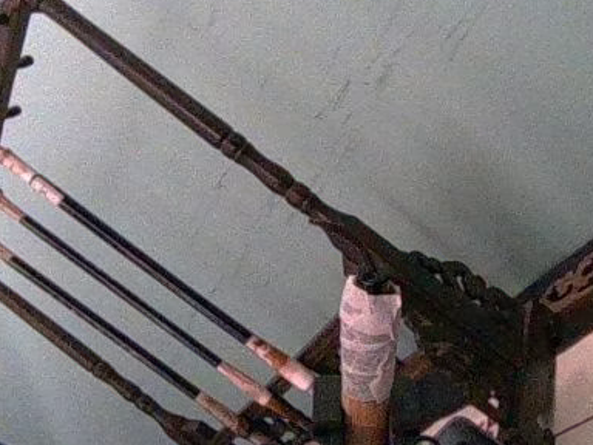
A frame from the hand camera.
Estimate depth: pixel (x=561, y=74). In inches, please.
=> 12.8 in
What depth would a depth sensor at the camera report for pixel (x=96, y=173)? In inches, please.
=> 21.0 in
Pixel (x=31, y=363) to pixel (x=233, y=88), how far? In inches, please.
=> 22.0 in
Tell me the distance between the camera and pixel (x=186, y=42). In inches, please.
=> 16.3 in
Please tell me the depth of pixel (x=31, y=363) as seen from the camera. In inches, please.
=> 31.8 in
